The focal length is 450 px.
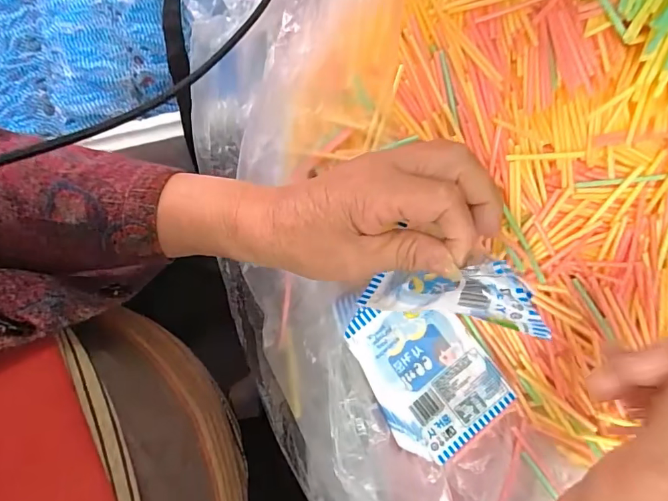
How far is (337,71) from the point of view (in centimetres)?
29.0

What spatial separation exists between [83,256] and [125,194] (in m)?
0.056

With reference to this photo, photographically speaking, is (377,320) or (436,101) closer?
(377,320)

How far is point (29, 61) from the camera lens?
490mm

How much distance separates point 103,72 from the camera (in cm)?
48.5

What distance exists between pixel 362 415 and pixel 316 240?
13.2cm

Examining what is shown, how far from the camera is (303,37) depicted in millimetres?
259

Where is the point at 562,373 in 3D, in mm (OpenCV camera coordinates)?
(157, 85, 306)

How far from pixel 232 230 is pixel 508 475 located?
236 mm

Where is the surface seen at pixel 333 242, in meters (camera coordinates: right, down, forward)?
(0.000, -0.004, 0.224)

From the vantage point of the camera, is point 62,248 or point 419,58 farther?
point 419,58

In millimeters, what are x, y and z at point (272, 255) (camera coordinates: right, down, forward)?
(-34, 3, 246)

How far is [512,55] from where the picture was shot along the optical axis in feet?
1.028

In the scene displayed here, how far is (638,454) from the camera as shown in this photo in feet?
0.533

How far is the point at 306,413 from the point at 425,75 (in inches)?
9.68

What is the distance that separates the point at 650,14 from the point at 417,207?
198 millimetres

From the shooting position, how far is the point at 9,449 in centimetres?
18.8

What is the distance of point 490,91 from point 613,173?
10.2 centimetres

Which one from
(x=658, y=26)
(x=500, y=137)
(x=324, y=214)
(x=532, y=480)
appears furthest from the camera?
(x=500, y=137)

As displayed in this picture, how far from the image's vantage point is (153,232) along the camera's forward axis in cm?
25.6

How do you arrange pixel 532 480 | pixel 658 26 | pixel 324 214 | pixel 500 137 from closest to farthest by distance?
1. pixel 324 214
2. pixel 658 26
3. pixel 532 480
4. pixel 500 137

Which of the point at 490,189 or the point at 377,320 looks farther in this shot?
the point at 377,320

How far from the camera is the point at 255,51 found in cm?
33.7
